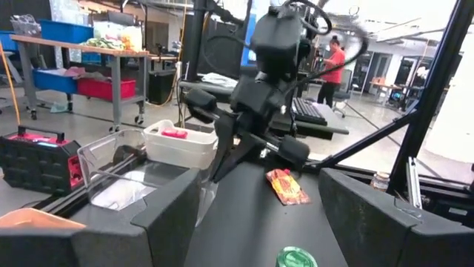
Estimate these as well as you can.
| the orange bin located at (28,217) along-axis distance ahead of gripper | 19.0 centimetres |
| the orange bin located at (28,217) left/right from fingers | 32.1 centimetres to the left |
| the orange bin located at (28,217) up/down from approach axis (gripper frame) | 17.7 centimetres down |
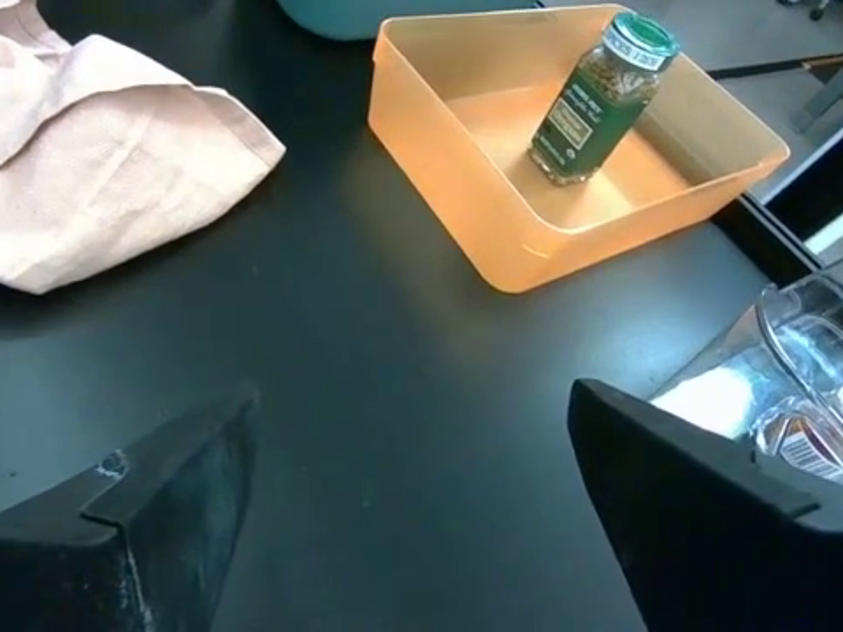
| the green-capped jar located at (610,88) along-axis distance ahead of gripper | 28.9 centimetres |
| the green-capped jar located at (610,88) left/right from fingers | 13.8 centimetres to the right |
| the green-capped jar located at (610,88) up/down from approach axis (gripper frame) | 6.3 centimetres up |
